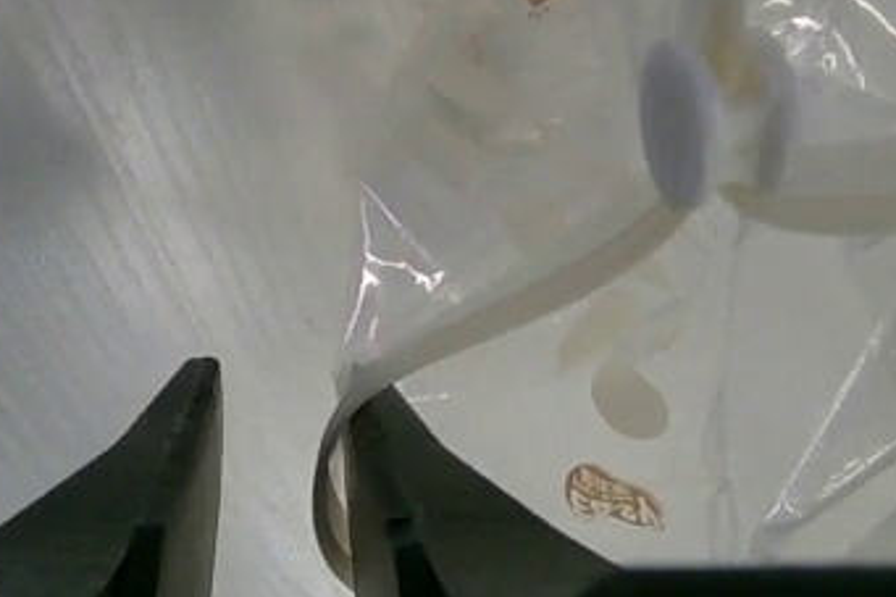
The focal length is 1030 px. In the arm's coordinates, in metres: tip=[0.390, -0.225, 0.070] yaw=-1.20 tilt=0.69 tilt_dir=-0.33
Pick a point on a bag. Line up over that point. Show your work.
Bag: at (702, 119)
Where the gripper would land: (149, 261)
Error right in the picture ≈ 0.134 m
Error up in the picture ≈ 0.017 m
Picture right, in the arm's axes = (cos(yaw), sin(yaw)) = (cos(-1.20), sin(-1.20)) = (0.362, -0.932)
Picture up, in the arm's axes = (-sin(yaw), cos(yaw)) = (0.932, 0.362)
Move = error right × picture right + error up × picture up = 0.134 × (0.362, -0.932) + 0.017 × (0.932, 0.362) = (0.064, -0.119) m
New position = tip + move = (0.390, -0.225) + (0.064, -0.119) = (0.454, -0.344) m
Length of the move = √(0.064² + (-0.119)²) = 0.135 m
Lined up to begin with (within 0.02 m)? 0.135 ≥ 0.02, so no
